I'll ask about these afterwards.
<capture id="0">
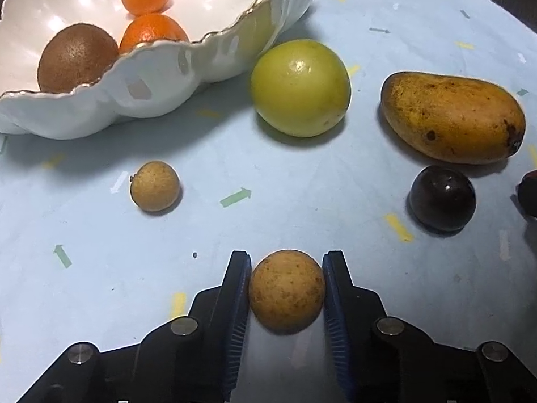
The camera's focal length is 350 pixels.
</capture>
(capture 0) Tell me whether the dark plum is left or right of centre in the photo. right
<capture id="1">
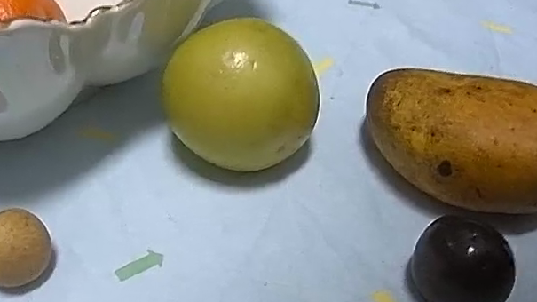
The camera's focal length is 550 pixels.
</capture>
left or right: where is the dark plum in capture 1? right
